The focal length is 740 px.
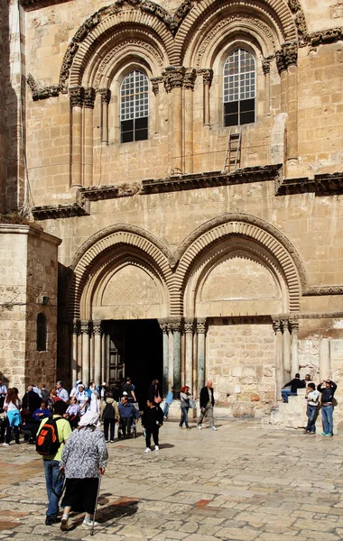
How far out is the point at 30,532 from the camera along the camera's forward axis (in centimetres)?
894

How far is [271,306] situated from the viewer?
20453 millimetres

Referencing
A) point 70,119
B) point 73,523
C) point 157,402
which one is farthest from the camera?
point 70,119

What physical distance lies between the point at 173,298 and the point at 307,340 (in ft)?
13.8

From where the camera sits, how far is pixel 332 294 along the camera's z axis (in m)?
19.1

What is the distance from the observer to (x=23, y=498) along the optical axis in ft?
35.3

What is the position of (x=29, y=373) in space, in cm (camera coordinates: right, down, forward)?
(-384, 279, 2000)

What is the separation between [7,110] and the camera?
2425 cm

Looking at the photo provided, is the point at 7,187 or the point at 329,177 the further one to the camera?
the point at 7,187

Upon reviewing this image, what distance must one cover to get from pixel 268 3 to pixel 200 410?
11574mm

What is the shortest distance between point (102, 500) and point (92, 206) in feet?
44.1

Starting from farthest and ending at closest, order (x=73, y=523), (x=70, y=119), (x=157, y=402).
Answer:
(x=70, y=119) → (x=157, y=402) → (x=73, y=523)

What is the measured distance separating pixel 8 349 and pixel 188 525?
11.7m

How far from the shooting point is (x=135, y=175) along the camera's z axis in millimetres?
22922

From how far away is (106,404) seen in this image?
1669 cm

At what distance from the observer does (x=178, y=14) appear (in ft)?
72.4

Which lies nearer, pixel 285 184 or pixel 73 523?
pixel 73 523

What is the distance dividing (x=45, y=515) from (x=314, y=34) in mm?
15319

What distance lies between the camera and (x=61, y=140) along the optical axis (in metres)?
23.6

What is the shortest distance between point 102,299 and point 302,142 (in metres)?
7.72

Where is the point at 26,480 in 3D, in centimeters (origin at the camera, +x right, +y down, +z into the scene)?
(-238, 344, 1216)

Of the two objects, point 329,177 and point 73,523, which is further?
point 329,177

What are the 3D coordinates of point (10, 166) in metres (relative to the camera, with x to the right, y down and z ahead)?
(-5.25, -3.40, 24.12)
